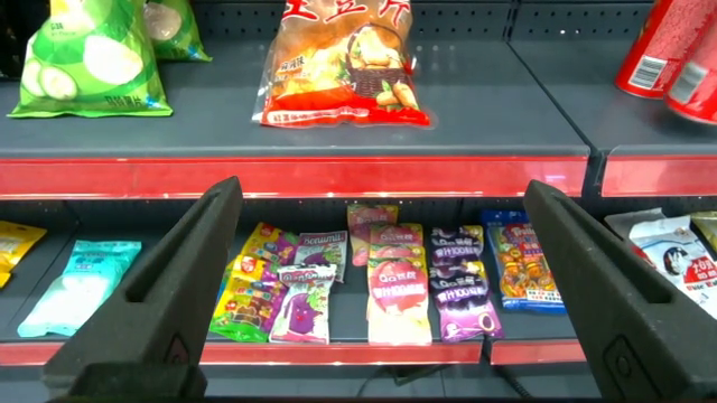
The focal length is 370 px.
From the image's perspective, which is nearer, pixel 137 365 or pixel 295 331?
pixel 137 365

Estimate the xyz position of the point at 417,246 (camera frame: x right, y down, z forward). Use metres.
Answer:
(0.125, 0.082, 0.761)

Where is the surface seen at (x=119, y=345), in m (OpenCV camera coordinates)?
(-0.044, 0.026, 0.068)

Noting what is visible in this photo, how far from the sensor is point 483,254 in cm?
76.2

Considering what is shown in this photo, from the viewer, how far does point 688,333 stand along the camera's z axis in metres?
0.070

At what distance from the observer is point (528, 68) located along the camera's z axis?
0.501 meters

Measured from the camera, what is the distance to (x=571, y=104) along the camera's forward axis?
1.399 feet

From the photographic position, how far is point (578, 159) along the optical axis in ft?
1.177

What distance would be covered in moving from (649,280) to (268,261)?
0.707m

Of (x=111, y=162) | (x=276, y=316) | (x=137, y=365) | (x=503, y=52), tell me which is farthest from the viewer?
(x=276, y=316)

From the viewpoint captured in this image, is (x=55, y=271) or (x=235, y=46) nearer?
(x=235, y=46)

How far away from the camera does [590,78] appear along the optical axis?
1.562 feet

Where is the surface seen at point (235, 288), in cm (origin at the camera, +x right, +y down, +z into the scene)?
(-22.9, 15.4, 69.8)

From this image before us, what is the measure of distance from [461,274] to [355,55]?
0.501m

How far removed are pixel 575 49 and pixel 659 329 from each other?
0.600 meters

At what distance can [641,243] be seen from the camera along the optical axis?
0.741 metres

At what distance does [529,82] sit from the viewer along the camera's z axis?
0.469m

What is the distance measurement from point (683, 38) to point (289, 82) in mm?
424

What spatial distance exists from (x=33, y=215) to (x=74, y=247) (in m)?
0.173

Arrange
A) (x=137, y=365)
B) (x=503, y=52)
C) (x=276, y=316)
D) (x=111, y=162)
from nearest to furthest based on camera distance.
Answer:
(x=137, y=365), (x=111, y=162), (x=503, y=52), (x=276, y=316)

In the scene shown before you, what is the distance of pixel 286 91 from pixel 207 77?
156 mm

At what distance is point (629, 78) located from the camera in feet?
1.440
